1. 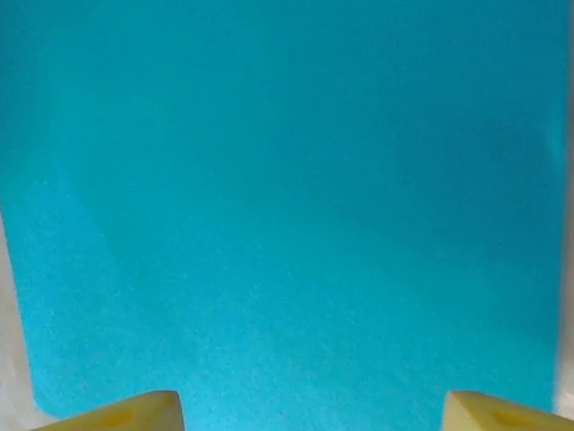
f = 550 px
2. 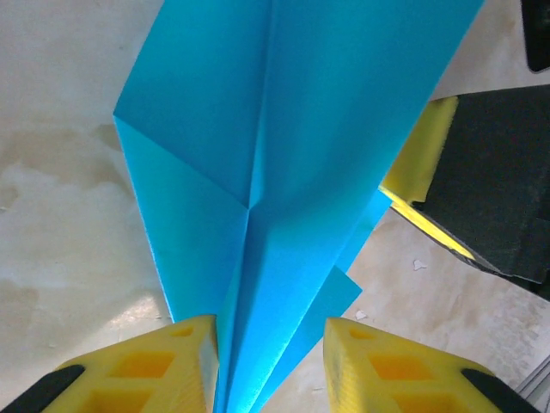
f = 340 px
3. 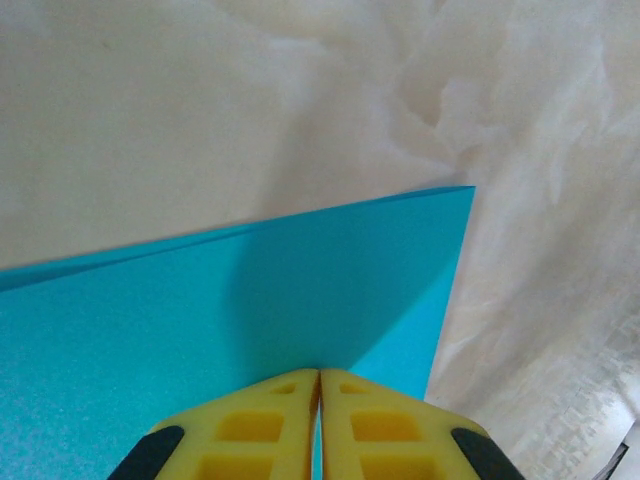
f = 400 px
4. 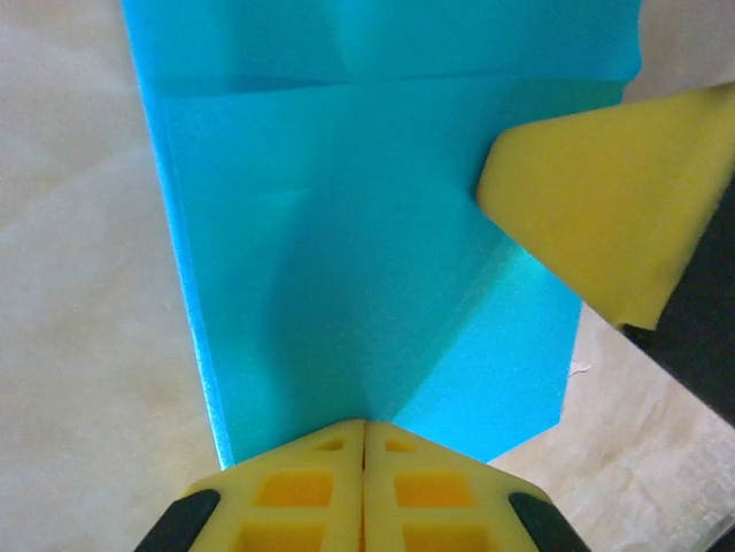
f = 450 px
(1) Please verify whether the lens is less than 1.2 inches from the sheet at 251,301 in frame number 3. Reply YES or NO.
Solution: NO
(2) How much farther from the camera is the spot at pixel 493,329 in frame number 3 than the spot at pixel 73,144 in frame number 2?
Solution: 2.1 inches
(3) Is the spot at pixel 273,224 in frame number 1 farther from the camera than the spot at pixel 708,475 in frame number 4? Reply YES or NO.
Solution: NO
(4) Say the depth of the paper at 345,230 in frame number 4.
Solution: 2.9 inches
